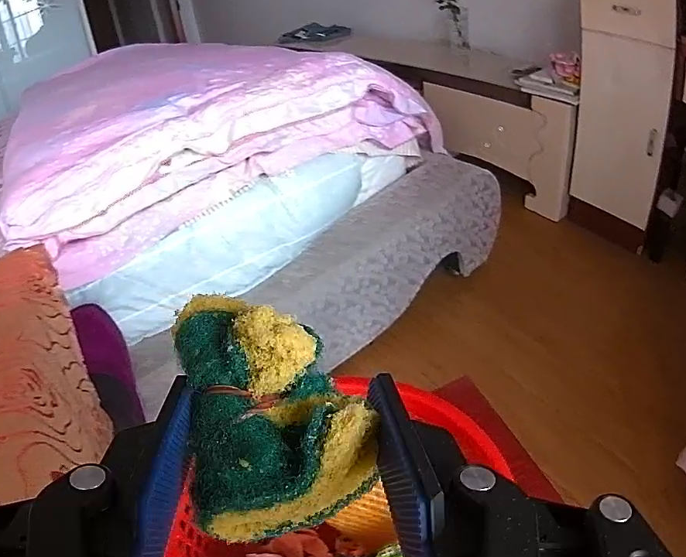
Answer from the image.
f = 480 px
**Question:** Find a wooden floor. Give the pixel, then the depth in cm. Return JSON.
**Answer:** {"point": [560, 353], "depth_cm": 99}

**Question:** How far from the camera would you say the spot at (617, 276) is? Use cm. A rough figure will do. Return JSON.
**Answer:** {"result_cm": 117}

